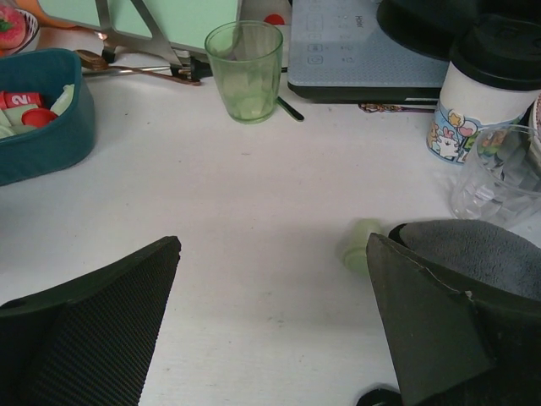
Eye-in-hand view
Input: To pick up the green cup, how wide is it across?
Output: I'd put it at 0.071 m.
Input: Need to know how long the green cup is before moving on.
Output: It measures roughly 0.111 m.
Input: How far is the green cup at (243, 48) located from the dark teal storage basket at (55, 147)?
Output: Around 0.233 m.
Input: distance from camera to the green cup?
Output: 0.390 m.
